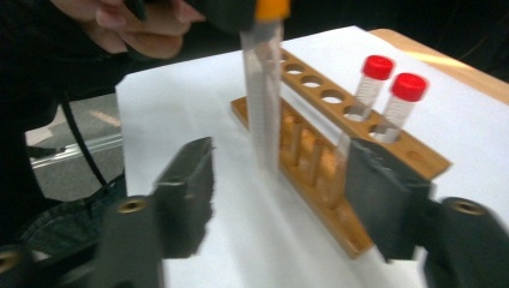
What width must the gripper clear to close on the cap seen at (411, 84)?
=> Something like 0.8 inches.
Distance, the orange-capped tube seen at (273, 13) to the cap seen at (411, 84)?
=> I'd say 4.8 inches.
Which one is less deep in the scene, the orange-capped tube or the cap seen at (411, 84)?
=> The orange-capped tube, by the look of it.
